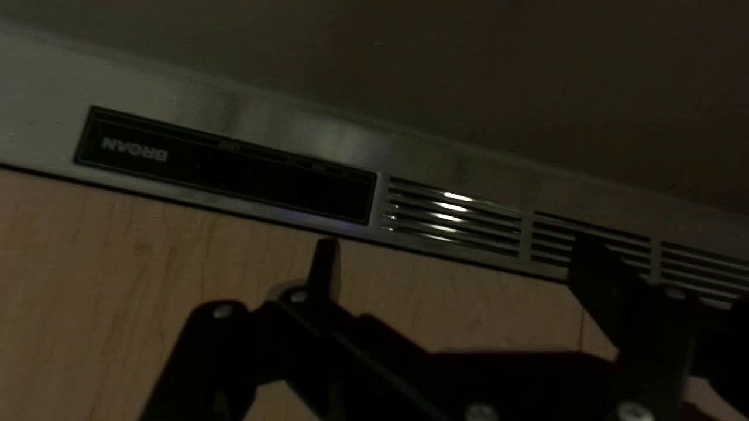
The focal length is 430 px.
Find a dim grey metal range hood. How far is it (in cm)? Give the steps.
Location: (471, 205)
Opposite edges: (353, 237), (383, 122)
Size in pixels = √((383 − 353)² + (237 − 122)²) = 119 px
Actual size ≈ 6.6 cm
Distance from the camera = focal length × actual size ÷ size in pixels = 430 × 6.6 ÷ 119 = 23.8 cm
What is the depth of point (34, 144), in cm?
20.0
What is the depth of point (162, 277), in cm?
20.6
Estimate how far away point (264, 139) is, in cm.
22.3
